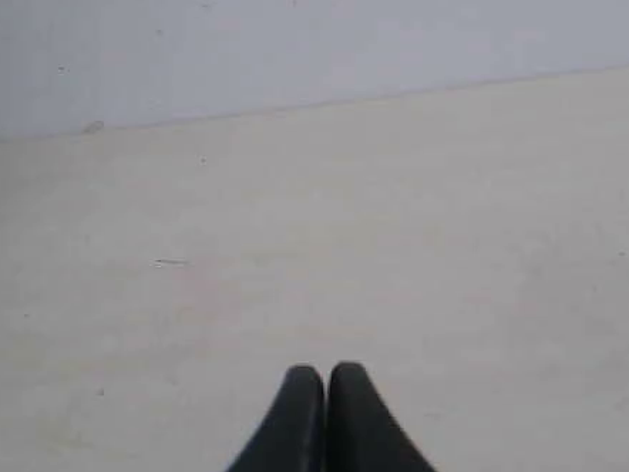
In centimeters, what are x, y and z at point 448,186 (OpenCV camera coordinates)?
(9.9, -3.6, 51.1)

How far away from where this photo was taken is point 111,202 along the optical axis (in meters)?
0.562

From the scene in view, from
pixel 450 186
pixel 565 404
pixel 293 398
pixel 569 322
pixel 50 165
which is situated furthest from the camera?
pixel 50 165

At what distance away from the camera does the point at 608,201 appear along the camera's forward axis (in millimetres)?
470

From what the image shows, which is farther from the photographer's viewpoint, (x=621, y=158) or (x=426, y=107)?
(x=426, y=107)

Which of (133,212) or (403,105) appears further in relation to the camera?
(403,105)

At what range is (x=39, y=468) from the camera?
1.138 feet

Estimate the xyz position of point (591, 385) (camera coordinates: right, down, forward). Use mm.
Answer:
(134, 73, 341)

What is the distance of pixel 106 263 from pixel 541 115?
1.210 ft

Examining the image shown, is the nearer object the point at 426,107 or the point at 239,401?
the point at 239,401

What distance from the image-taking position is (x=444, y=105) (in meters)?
0.630

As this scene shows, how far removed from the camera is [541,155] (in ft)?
1.748

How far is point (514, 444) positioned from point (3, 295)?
1.114 feet

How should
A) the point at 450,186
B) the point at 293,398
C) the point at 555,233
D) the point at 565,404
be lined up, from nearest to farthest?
the point at 293,398 → the point at 565,404 → the point at 555,233 → the point at 450,186

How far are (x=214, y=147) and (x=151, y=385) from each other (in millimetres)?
287

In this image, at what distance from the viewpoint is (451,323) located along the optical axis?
1.282 feet

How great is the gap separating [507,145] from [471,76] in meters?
0.125

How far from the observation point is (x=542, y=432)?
0.322 metres

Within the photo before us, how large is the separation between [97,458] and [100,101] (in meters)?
0.405

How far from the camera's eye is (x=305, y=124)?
0.635 meters

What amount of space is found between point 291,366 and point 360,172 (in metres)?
0.211

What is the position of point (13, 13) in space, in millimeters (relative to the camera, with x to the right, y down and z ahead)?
(-260, -193, 616)

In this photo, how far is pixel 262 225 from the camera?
503 millimetres
